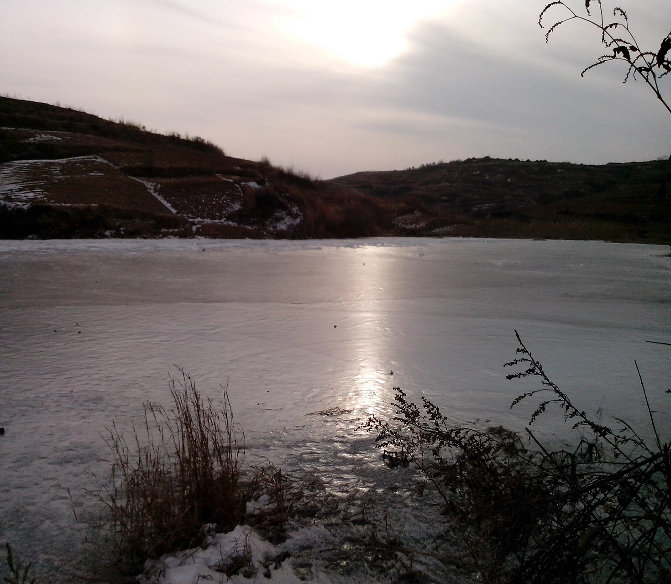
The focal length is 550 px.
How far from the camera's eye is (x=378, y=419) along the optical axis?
3.10 m

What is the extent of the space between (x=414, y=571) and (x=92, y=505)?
4.84ft

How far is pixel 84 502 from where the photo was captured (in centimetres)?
255

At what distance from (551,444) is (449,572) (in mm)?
1280

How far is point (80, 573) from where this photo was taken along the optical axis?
214cm

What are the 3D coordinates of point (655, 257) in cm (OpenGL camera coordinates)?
(756, 81, -1303)

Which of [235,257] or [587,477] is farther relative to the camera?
[235,257]

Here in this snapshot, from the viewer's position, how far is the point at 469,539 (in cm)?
236

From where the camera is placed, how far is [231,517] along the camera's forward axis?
2.45 m

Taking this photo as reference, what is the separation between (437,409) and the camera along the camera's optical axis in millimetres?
2625

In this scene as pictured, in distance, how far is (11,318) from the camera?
19.1ft

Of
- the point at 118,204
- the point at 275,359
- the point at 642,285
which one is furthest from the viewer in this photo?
the point at 118,204

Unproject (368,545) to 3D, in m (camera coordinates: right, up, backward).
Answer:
(0.14, -1.09, -2.36)

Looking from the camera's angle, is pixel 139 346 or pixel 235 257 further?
pixel 235 257

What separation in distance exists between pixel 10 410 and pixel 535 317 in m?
5.30

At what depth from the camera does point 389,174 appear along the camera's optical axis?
5778 centimetres

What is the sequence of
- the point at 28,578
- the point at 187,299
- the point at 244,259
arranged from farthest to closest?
the point at 244,259 > the point at 187,299 > the point at 28,578

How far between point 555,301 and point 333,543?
19.5 ft

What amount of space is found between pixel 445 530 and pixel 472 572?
27cm

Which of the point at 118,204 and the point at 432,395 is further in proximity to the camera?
the point at 118,204

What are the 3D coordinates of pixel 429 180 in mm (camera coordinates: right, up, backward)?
(8229, 9751, -48344)

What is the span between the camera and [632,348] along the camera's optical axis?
16.9 ft

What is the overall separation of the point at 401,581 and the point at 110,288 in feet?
21.2
